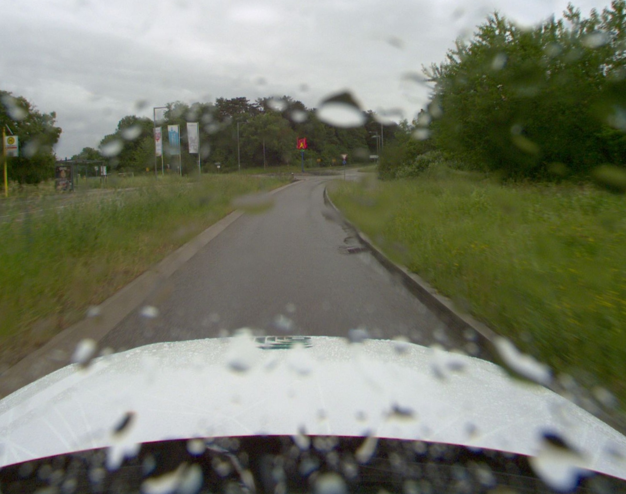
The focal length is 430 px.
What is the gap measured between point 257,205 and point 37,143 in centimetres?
1651

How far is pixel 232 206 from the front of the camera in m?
15.8

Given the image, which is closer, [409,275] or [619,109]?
[409,275]

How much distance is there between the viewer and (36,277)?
4.77m

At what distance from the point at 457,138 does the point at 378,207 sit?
862cm

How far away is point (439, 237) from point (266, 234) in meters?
4.86

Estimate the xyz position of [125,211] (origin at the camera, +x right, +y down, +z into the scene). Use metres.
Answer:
(-3.80, -0.70, 8.45)

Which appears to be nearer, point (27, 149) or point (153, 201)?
point (153, 201)

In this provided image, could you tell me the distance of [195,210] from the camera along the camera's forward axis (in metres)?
13.1

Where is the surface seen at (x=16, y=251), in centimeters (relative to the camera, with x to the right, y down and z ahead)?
(-389, 8, 538)

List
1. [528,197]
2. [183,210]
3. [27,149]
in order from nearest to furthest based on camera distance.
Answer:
[528,197]
[183,210]
[27,149]

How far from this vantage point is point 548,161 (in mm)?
17437

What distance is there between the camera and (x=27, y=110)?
2583 cm

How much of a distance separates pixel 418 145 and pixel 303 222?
23234mm

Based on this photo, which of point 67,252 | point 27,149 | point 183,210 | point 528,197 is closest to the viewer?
point 67,252

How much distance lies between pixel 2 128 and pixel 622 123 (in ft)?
93.5

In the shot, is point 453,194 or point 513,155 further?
point 513,155

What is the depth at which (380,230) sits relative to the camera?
31.1 feet

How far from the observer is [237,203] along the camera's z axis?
17.5m

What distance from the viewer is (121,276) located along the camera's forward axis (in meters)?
5.69

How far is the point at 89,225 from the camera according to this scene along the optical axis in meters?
5.80

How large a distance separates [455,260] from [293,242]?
14.2ft

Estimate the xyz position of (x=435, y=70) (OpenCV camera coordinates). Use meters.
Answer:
(5.37, -7.65, 18.65)
